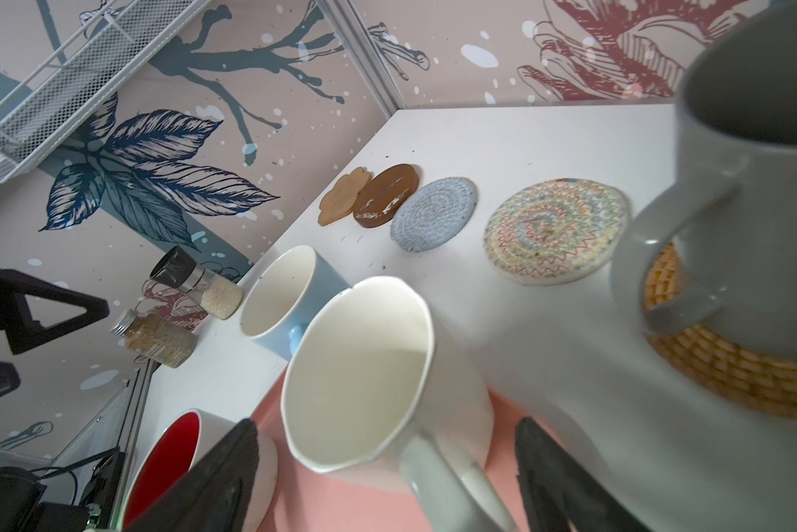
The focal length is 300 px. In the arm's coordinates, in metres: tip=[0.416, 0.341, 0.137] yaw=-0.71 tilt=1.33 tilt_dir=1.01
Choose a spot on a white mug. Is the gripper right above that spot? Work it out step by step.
White mug: pixel (408, 436)
Spot straight below the gripper: (404, 445)
Error right in the image ≈ 0.002 m
Error up in the image ≈ 0.003 m
Image right, in the arm's axes = (cos(yaw), sin(yaw)) = (cos(-0.71), sin(-0.71)) = (0.758, -0.652)
Image up, in the arm's axes = (-sin(yaw), cos(yaw)) = (0.652, 0.758)
Move = error right × image right + error up × image up = 0.002 × (0.758, -0.652) + 0.003 × (0.652, 0.758) = (0.003, 0.001) m
Goal = tip + move = (0.416, 0.341) + (0.003, 0.001) = (0.419, 0.342) m
Distance to move = √(0.003² + 0.001²) = 0.003 m
Lined up (within 0.02 m)? 0.003 < 0.02, so yes
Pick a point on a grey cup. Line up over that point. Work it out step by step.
Grey cup: pixel (733, 213)
Spot straight below the gripper: (404, 445)
Error right in the image ≈ 0.124 m
Error up in the image ≈ 0.047 m
Image right, in the arm's axes = (cos(yaw), sin(yaw)) = (cos(-0.71), sin(-0.71)) = (0.758, -0.652)
Image up, in the arm's axes = (-sin(yaw), cos(yaw)) = (0.652, 0.758)
Move = error right × image right + error up × image up = 0.124 × (0.758, -0.652) + 0.047 × (0.652, 0.758) = (0.125, -0.045) m
Goal = tip + move = (0.416, 0.341) + (0.125, -0.045) = (0.541, 0.296) m
Distance to move = √(0.125² + (-0.045)²) = 0.133 m
Lined up to begin with (within 0.02 m)? 0.133 ≥ 0.02, so no
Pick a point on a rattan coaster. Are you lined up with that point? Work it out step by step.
Rattan coaster: pixel (695, 353)
Spot straight below the gripper: (404, 445)
Error right in the image ≈ 0.120 m
Error up in the image ≈ 0.046 m
Image right, in the arm's axes = (cos(yaw), sin(yaw)) = (cos(-0.71), sin(-0.71)) = (0.758, -0.652)
Image up, in the arm's axes = (-sin(yaw), cos(yaw)) = (0.652, 0.758)
Move = error right × image right + error up × image up = 0.120 × (0.758, -0.652) + 0.046 × (0.652, 0.758) = (0.121, -0.043) m
Goal = tip + move = (0.416, 0.341) + (0.121, -0.043) = (0.537, 0.298) m
Distance to move = √(0.121² + (-0.043)²) = 0.128 m
Lined up (within 0.02 m)? 0.128 ≥ 0.02, so no
